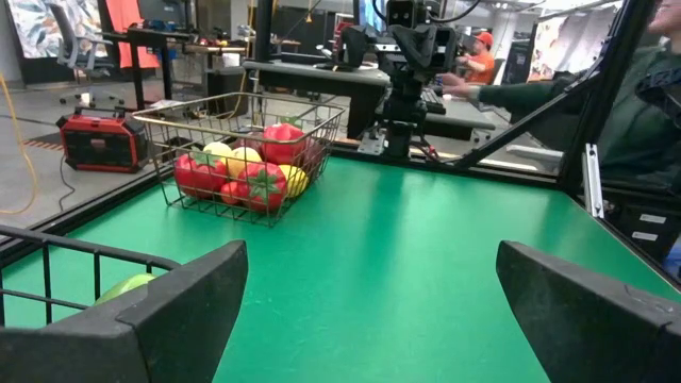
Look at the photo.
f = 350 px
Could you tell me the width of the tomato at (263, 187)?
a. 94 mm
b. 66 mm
b. 66 mm
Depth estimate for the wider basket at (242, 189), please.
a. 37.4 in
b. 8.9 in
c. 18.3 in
c. 18.3 in
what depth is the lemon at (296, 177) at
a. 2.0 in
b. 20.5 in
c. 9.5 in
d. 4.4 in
b. 20.5 in
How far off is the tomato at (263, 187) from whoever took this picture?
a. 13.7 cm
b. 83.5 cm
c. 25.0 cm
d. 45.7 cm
d. 45.7 cm
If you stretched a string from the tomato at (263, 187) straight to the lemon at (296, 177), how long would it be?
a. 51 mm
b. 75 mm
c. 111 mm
b. 75 mm
